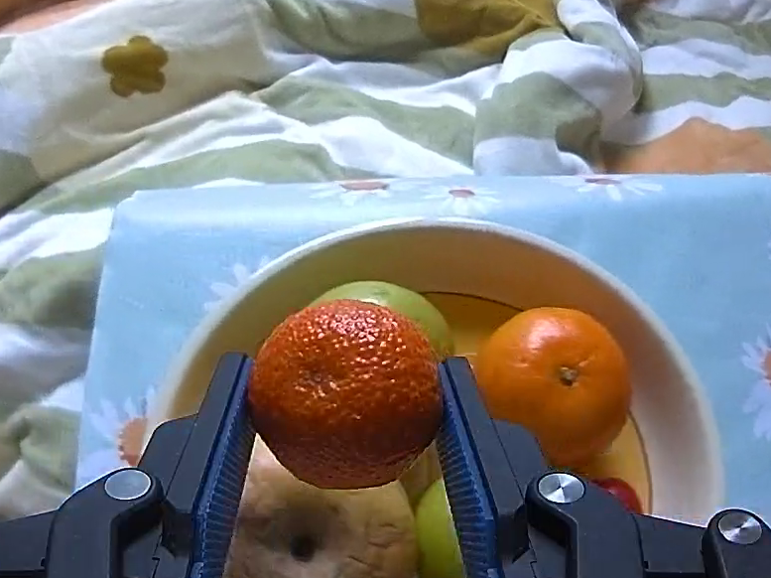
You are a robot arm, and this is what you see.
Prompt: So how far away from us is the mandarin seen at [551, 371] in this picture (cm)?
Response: 18.1 centimetres

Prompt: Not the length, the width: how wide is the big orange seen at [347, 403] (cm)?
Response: 3.4 centimetres

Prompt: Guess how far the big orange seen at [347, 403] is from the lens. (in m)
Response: 0.098 metres

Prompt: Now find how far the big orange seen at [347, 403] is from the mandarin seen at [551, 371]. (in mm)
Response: 107 millimetres

